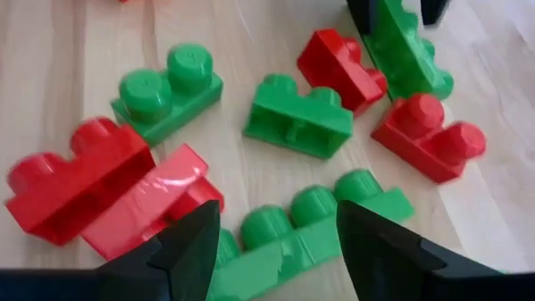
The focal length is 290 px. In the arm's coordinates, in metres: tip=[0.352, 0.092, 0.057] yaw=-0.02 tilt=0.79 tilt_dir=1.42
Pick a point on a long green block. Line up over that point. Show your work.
Long green block: at (289, 246)
Going straight down, the gripper lands at: (260, 232)
Gap right in the picture: about 0.014 m
Gap up in the picture: about -0.008 m
Picture right, in the arm's axes = (cos(yaw), sin(yaw)) = (cos(-0.02), sin(-0.02)) = (1.000, -0.020)
Picture up, in the arm's axes = (-sin(yaw), cos(yaw)) = (0.020, 1.000)
Move = gap right * picture right + gap up * picture up = 0.014 * (1.000, -0.020) + (-0.008) * (0.020, 1.000) = (0.014, -0.008) m
Target = tip + move = (0.352, 0.092) + (0.014, -0.008) = (0.366, 0.084) m
Distance to move = sqrt(0.014^2 + (-0.008)^2) = 0.016 m
Already lined up (within 0.02 m)? 0.016 < 0.02, so yes
